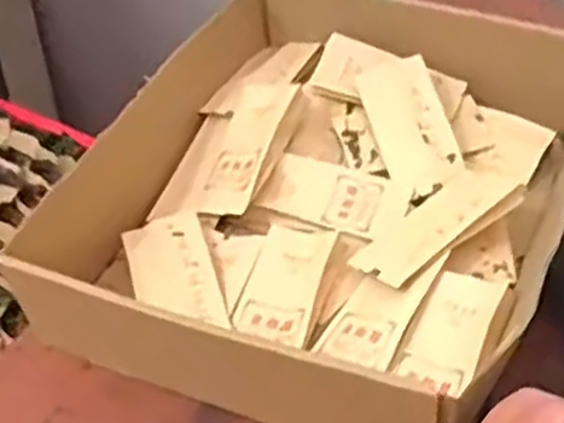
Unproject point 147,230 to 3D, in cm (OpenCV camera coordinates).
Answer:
(-8.9, 1.3, 55.3)

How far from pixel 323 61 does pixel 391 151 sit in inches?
3.84

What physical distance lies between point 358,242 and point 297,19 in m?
0.233

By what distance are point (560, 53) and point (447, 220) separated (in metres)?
0.184

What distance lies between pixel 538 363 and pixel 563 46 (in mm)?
294

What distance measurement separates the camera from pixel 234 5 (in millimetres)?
630

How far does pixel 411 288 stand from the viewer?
0.476m

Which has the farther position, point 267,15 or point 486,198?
point 267,15

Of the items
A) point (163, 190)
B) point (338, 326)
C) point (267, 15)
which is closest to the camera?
point (338, 326)

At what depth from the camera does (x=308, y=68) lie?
635 millimetres

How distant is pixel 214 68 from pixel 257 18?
0.064 metres

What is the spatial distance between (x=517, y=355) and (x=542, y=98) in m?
0.270

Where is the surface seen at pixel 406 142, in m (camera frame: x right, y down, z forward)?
(0.087, -0.048, 0.569)

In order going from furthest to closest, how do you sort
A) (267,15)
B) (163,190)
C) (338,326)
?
(267,15)
(163,190)
(338,326)

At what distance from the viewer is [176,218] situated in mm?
555

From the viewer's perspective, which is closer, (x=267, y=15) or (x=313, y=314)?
(x=313, y=314)

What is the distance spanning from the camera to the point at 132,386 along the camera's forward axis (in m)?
0.493

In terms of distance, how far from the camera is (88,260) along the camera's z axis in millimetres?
543

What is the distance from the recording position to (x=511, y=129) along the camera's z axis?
58.0 centimetres

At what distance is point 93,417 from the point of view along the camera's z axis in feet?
1.586

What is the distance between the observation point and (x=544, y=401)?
1.091ft

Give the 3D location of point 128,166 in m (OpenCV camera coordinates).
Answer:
(-0.101, -0.029, 0.553)
